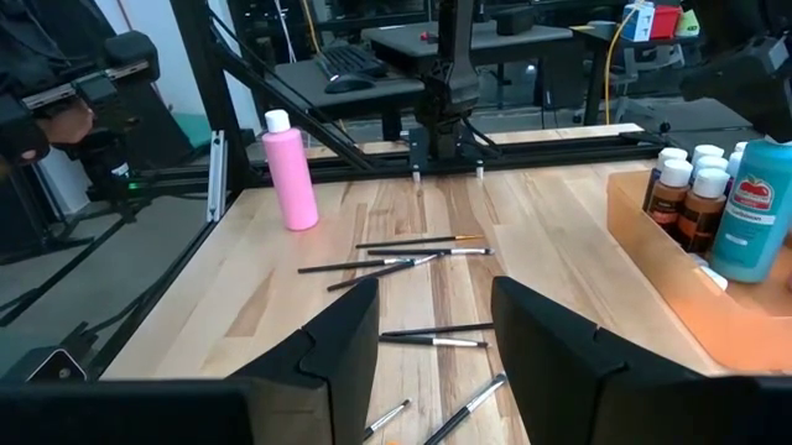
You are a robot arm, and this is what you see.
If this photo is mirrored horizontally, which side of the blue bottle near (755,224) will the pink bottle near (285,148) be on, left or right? Right
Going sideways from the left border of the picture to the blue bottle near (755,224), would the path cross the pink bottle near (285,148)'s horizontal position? Yes
